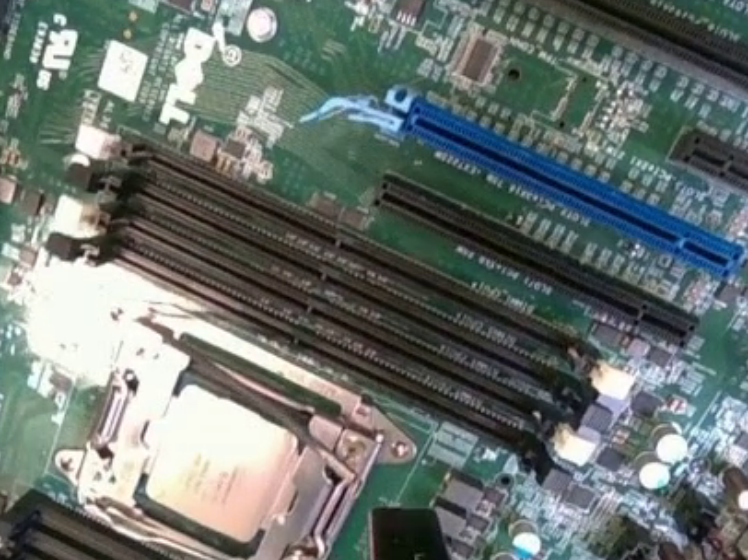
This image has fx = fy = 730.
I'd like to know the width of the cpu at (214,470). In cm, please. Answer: around 4.2 centimeters
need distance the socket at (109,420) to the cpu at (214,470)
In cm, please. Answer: around 3.7 centimeters
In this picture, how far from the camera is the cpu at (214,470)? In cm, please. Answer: around 22.0 centimeters
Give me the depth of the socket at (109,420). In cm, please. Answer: around 22.6 centimeters
